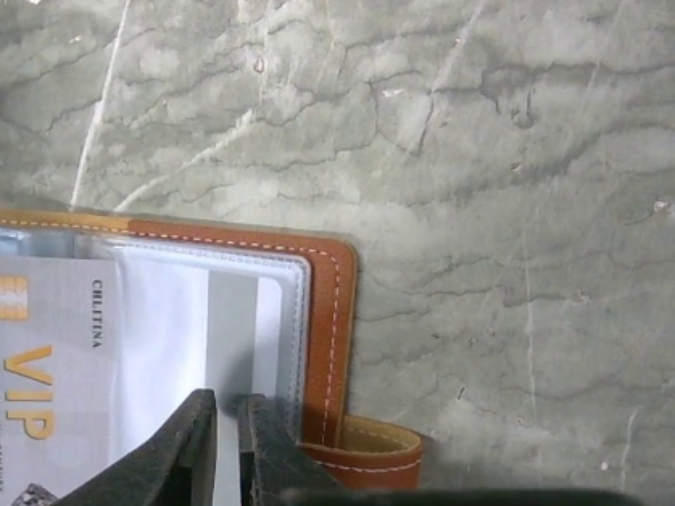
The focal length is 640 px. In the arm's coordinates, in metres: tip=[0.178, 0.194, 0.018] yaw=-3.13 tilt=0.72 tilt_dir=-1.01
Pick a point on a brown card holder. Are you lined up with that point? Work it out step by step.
Brown card holder: pixel (371, 453)
Going straight down, the gripper lands at: (247, 393)
Gap right in the picture ~ 0.032 m
Gap up in the picture ~ -0.009 m
Picture right, in the arm's axes = (cos(yaw), sin(yaw)) = (cos(-3.13), sin(-3.13)) = (-1.000, -0.012)
Picture up, in the arm's axes = (-sin(yaw), cos(yaw)) = (0.012, -1.000)
Move = gap right * picture right + gap up * picture up = 0.032 * (-1.000, -0.012) + (-0.009) * (0.012, -1.000) = (-0.032, 0.009) m
New position = tip + move = (0.178, 0.194) + (-0.032, 0.009) = (0.146, 0.203) m
Distance to move = sqrt((-0.032)**2 + 0.009**2) = 0.033 m
Lined up (within 0.02 m)? 0.033 >= 0.02, so no
